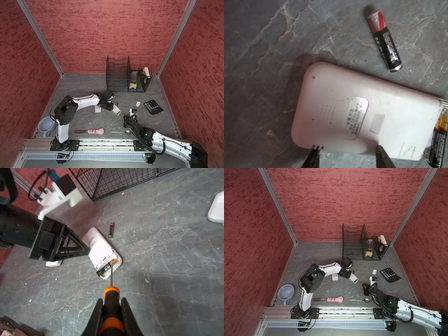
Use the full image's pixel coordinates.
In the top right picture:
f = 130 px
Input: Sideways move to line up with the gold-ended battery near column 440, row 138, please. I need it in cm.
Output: 8.0 cm right
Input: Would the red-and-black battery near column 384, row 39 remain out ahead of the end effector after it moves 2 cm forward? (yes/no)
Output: yes
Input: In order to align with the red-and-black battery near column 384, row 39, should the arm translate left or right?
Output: right
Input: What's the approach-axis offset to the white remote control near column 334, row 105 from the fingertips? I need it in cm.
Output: 0.6 cm
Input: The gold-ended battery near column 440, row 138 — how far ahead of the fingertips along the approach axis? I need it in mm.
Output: 14 mm
